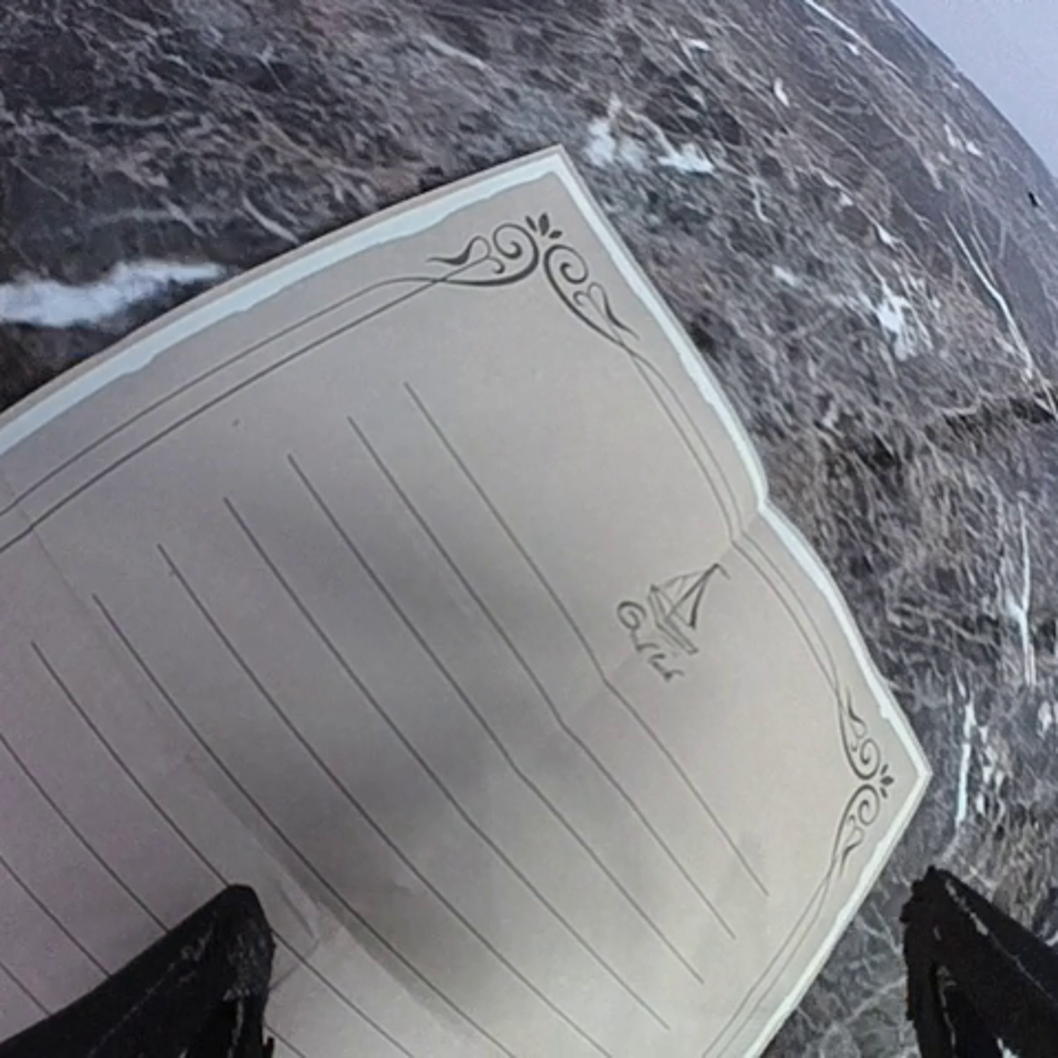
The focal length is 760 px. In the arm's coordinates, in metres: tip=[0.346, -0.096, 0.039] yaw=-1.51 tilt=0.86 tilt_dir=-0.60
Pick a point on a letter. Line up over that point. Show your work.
Letter: pixel (395, 664)
Going straight down, the gripper lands at: (484, 889)
Error right in the image ~ -0.016 m
Error up in the image ~ 0.038 m
Image right, in the arm's axes = (cos(yaw), sin(yaw)) = (cos(-1.51), sin(-1.51)) = (0.061, -0.998)
Image up, in the arm's axes = (-sin(yaw), cos(yaw)) = (0.998, 0.061)
Move = error right * image right + error up * image up = -0.016 * (0.061, -0.998) + 0.038 * (0.998, 0.061) = (0.037, 0.018) m
New position = tip + move = (0.346, -0.096) + (0.037, 0.018) = (0.383, -0.078) m
Distance to move = sqrt(0.037**2 + 0.018**2) = 0.041 m
Lined up before moving (within 0.02 m)? 0.041 >= 0.02, so no
